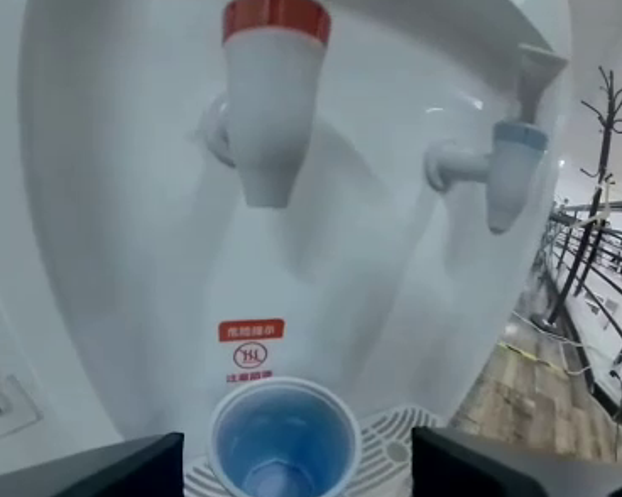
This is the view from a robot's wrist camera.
How far off is pixel (321,267) from pixel (130,310)?
(A) 0.09 metres (B) 0.06 metres
(A)
Checking: how far is pixel (389,325) from my camera right now?
(A) 0.30 metres (B) 0.16 metres (C) 0.04 metres (D) 0.08 metres
(B)
Would pixel (130,310) be farther from the viewpoint than pixel (210,415)?
(A) Yes (B) No
(B)
camera to pixel (440,156) distance pls
(A) 0.02 metres (B) 0.03 metres (C) 0.07 metres (D) 0.14 metres
(D)
Which is further into the scene, pixel (321,267) or pixel (399,430)?
(A) pixel (321,267) (B) pixel (399,430)
(B)
What's the camera's distance to pixel (372,401)?
(A) 0.08 metres (B) 0.04 metres (C) 0.02 metres (D) 0.17 metres
(D)
Estimate the real-world distance between pixel (210,415) and pixel (440,156).
(A) 0.20 metres (B) 0.75 metres (C) 0.38 metres
(A)
